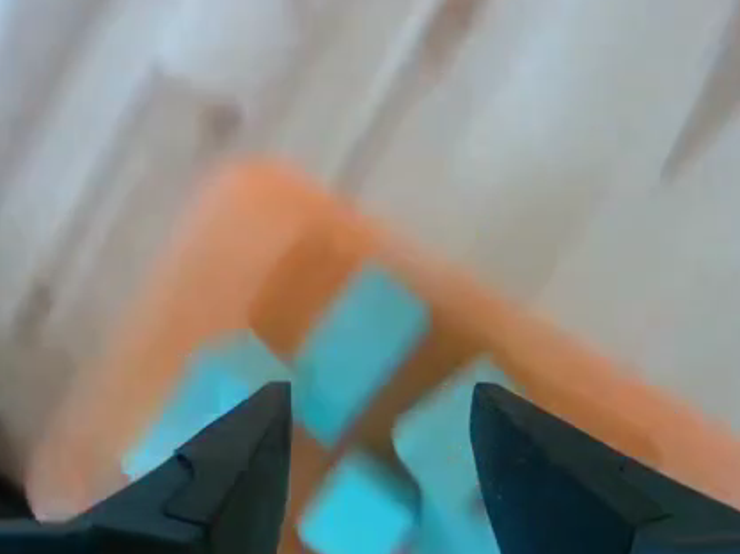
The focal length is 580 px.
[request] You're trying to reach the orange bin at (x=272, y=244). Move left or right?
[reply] left
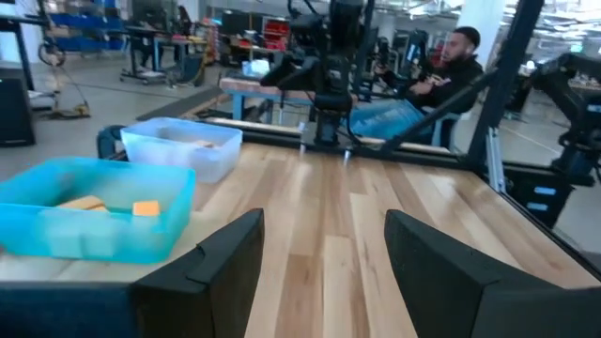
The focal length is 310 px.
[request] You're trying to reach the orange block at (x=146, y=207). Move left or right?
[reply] left
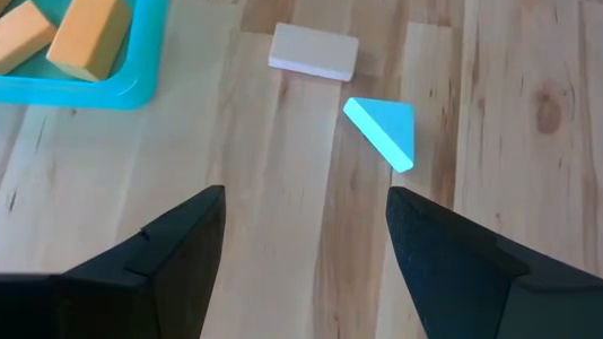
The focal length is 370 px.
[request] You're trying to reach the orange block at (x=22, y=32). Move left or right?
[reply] left
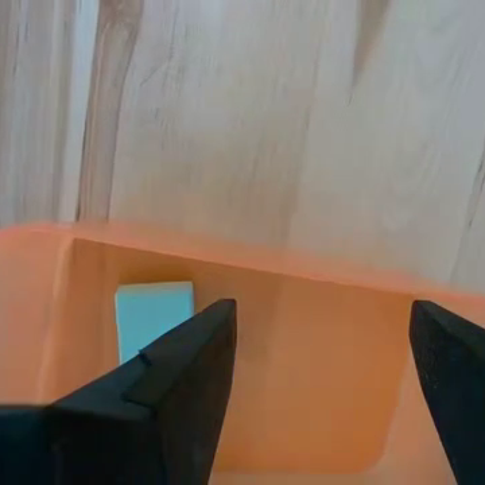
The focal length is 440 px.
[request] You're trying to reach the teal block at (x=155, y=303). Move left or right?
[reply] left
